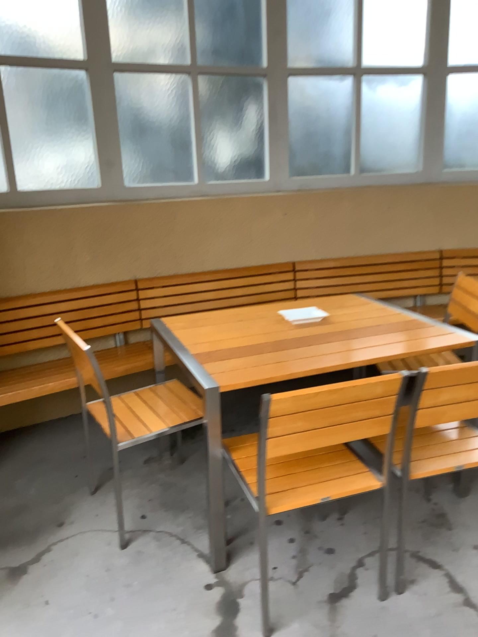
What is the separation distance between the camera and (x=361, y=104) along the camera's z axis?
11.9 ft

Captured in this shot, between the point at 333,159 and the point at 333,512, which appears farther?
the point at 333,159

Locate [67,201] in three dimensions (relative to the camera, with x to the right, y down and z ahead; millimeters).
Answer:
(-960, -619, 2969)

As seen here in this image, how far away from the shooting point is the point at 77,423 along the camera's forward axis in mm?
3088

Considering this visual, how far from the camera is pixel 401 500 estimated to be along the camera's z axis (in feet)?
5.99

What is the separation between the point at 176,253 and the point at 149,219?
28 cm

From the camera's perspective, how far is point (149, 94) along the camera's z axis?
3207 millimetres

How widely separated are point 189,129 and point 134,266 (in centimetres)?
95

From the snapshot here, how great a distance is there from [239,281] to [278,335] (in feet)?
4.19

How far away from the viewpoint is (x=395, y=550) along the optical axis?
1.99 meters

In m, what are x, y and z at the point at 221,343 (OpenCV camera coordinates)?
(-0.07, 0.13, 2.11)

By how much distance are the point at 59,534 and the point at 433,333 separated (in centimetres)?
174

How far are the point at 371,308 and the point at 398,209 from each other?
141 centimetres

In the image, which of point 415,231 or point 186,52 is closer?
point 186,52

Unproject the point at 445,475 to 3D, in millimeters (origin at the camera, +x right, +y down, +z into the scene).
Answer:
(936, 738, 2377)

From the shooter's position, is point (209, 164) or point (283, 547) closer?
point (283, 547)

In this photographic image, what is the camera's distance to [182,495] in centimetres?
237

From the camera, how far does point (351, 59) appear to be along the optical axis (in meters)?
3.51

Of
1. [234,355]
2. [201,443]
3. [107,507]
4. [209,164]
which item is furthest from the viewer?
[209,164]

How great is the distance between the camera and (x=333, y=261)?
363 cm

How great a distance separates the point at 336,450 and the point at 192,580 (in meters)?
0.70

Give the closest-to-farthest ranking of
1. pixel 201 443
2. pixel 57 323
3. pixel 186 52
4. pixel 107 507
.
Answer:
pixel 57 323 → pixel 107 507 → pixel 201 443 → pixel 186 52

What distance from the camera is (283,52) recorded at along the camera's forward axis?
3389 mm
